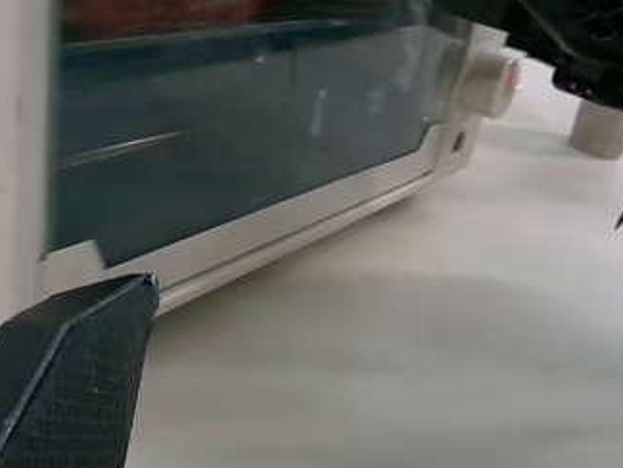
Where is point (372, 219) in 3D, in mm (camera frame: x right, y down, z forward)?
(35, -8, 426)

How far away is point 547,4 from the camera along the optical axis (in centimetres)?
28.2

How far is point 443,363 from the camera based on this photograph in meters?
0.320

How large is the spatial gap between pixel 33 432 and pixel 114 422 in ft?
0.064

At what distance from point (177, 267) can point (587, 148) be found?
39.9 centimetres

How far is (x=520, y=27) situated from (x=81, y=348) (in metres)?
0.268

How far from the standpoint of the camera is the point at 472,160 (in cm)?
52.0

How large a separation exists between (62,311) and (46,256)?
0.499 ft

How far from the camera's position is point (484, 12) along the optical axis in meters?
0.305

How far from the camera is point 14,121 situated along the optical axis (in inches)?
7.97

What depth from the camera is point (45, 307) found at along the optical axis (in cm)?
8.4

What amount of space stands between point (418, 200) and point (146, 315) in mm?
365

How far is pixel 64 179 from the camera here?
0.223 metres

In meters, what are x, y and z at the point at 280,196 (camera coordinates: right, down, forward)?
(-0.012, -0.015, 0.315)

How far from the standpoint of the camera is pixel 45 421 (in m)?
0.068

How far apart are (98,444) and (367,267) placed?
0.304m

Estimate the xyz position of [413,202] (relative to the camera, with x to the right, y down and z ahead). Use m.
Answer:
(0.061, -0.019, 0.449)

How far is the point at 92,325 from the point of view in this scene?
0.080 m
